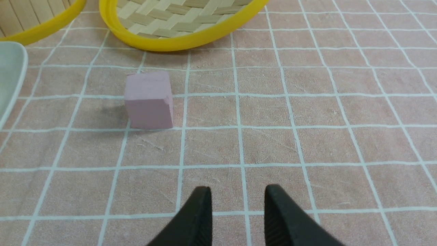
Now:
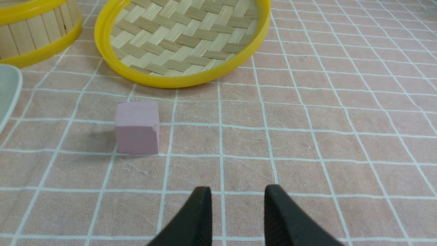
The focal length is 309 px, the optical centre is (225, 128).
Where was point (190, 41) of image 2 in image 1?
[199, 2]
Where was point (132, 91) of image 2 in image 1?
[142, 63]
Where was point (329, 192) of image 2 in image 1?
[358, 161]
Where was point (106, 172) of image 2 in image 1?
[120, 148]
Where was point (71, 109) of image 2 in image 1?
[80, 84]
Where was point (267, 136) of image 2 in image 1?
[287, 103]
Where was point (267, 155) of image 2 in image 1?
[289, 124]
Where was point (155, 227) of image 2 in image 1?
[174, 203]
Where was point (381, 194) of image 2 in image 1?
[416, 160]
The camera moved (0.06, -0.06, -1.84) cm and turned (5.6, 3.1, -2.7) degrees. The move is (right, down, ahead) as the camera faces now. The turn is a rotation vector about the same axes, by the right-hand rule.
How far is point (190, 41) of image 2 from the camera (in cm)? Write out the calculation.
Same point in image 1: (199, 2)
Lens distortion: small
Without the rotation = (199, 2) rotated by (-5.6, -3.1, 2.7) degrees = (188, 34)
Parallax in y = 34 - 41 = -7 px, too small to triangulate
Estimated depth: about 39.8 cm
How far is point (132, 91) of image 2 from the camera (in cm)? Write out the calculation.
Same point in image 1: (142, 63)
Lens distortion: small
Without the rotation = (142, 63) rotated by (-5.6, -3.1, 2.7) degrees = (128, 89)
Parallax in x = 128 - 132 = -4 px, too small to triangulate
Estimated depth: about 34.3 cm
